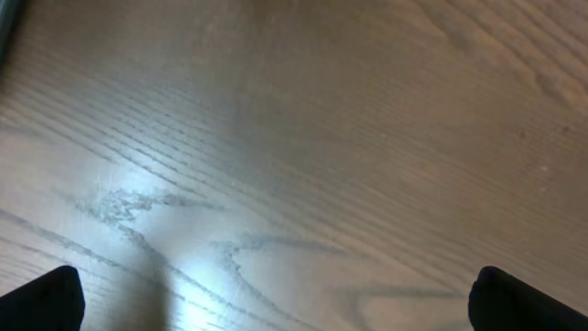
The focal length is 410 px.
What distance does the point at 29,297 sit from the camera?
79 millimetres

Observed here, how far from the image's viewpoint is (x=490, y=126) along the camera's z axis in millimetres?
327

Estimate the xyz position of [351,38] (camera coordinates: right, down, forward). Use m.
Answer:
(0.041, -0.091, 0.290)

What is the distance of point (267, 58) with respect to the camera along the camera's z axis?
285 millimetres

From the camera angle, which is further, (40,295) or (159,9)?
(159,9)

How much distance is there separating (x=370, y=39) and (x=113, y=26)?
0.586 ft

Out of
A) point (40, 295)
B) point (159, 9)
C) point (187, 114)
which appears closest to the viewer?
point (40, 295)

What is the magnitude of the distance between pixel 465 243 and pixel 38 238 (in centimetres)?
33.9

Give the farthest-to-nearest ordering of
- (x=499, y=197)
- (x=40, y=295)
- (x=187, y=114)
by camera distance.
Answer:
1. (x=499, y=197)
2. (x=187, y=114)
3. (x=40, y=295)

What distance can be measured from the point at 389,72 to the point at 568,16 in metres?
0.147

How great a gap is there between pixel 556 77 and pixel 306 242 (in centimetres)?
23.6

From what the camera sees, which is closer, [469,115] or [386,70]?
[386,70]

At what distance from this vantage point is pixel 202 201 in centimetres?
30.5

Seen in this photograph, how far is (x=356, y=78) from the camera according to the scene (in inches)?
11.77

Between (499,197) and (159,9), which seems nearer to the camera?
(159,9)

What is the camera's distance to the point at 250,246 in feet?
1.056

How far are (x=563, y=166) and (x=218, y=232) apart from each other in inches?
11.40

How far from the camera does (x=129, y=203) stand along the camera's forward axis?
0.296 metres

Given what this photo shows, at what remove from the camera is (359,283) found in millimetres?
347

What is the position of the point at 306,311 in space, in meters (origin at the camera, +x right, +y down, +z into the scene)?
(0.010, 0.122, 0.346)

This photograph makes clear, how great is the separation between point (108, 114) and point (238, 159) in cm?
9.7

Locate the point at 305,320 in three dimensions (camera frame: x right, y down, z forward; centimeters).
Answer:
(0.9, 13.0, 34.8)

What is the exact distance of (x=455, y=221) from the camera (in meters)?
0.346
